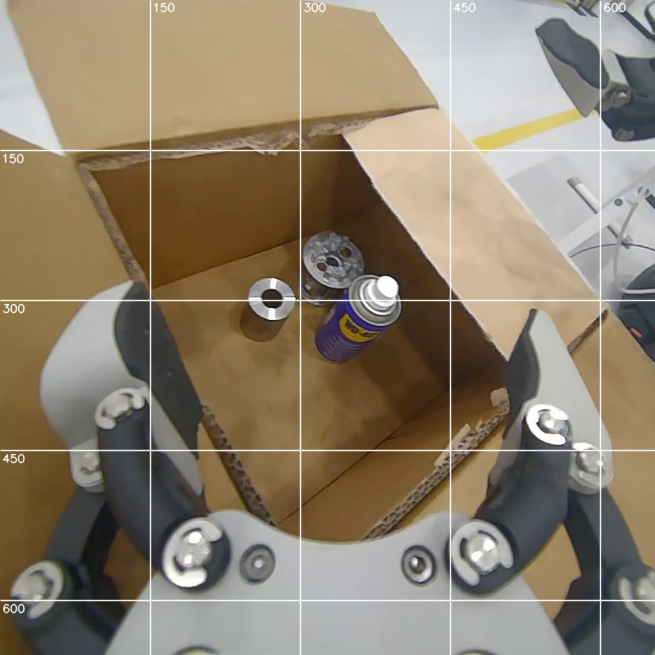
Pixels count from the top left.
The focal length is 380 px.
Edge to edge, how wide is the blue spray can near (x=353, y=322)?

approximately 1.6 inches

